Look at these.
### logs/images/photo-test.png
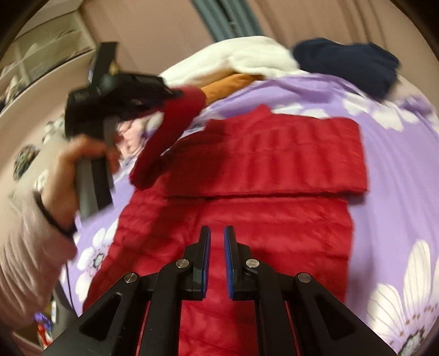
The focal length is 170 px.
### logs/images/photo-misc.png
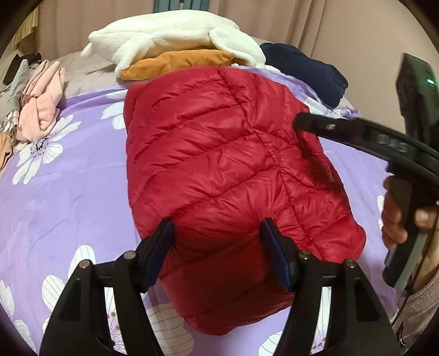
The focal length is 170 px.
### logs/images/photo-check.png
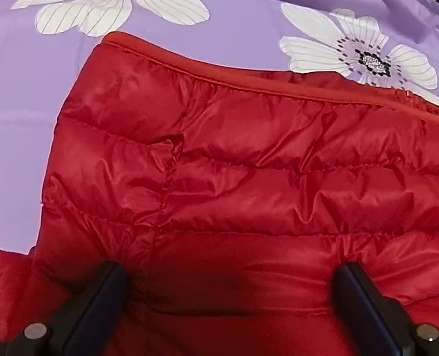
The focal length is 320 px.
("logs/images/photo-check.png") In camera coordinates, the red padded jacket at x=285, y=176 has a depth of 13.7 cm.
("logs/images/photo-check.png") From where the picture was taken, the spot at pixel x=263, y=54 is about 27.6 cm away.
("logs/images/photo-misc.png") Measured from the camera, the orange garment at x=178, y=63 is 35.6 cm away.
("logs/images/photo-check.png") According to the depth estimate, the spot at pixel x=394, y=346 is 6.9 cm from the camera.
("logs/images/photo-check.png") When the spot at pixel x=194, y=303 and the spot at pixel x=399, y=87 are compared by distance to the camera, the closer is the spot at pixel x=194, y=303.
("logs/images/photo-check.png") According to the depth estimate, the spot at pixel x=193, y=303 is 11.2 cm from the camera.
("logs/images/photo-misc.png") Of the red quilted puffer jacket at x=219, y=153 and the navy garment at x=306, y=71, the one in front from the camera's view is the red quilted puffer jacket.
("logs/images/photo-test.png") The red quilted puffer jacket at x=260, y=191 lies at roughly 20.5 cm from the camera.
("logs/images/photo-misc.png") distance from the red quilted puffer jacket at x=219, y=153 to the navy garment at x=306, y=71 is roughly 56.5 cm
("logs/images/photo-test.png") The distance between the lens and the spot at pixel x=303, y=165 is 19.3 cm.
